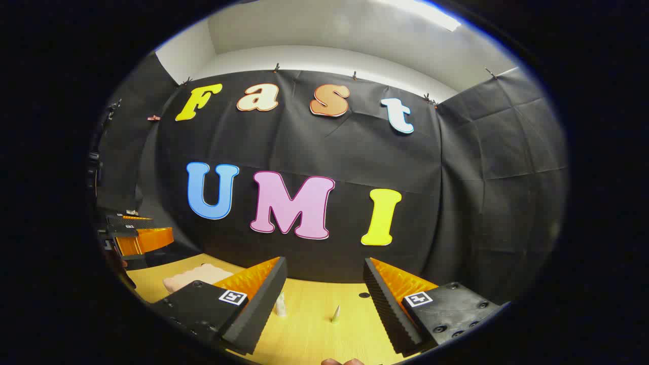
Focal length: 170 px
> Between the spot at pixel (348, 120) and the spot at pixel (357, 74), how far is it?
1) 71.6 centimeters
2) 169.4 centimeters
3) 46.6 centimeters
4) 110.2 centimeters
3)
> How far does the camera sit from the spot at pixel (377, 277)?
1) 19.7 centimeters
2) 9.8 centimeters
2)
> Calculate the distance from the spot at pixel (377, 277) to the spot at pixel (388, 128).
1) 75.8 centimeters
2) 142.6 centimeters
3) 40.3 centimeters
1)
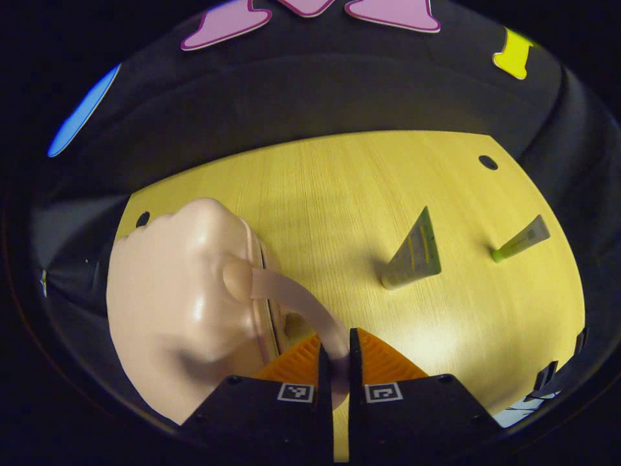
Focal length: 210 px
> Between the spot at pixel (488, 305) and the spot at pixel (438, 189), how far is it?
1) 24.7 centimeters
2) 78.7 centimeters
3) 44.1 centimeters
1)
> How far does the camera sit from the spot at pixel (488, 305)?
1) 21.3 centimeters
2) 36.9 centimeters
1)
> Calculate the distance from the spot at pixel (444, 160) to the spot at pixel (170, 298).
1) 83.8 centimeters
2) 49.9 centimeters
2)
